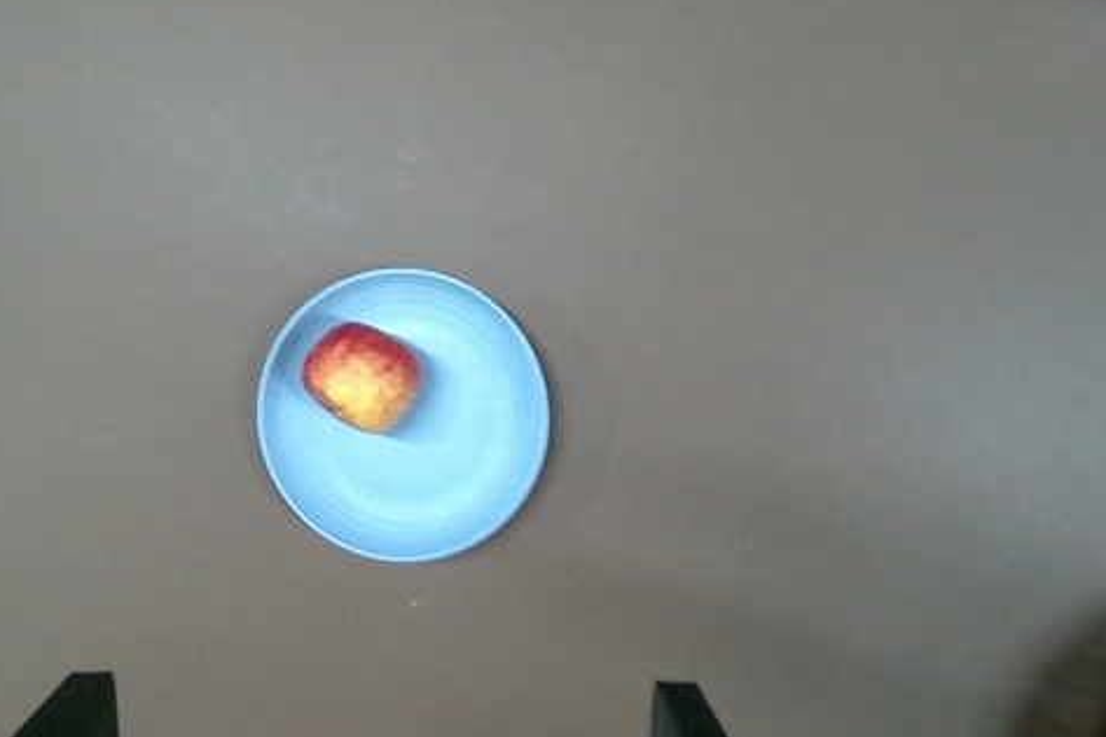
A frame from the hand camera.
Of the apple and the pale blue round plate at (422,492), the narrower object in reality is the apple.
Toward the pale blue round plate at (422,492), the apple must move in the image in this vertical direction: down.
